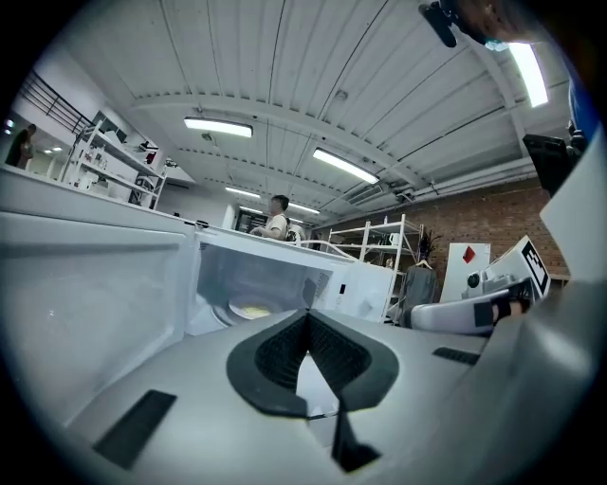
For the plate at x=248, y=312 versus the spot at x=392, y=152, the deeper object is the spot at x=392, y=152.
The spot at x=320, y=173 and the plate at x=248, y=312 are 3.39 m apart.
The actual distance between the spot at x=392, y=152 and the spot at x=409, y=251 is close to 1.68 m.
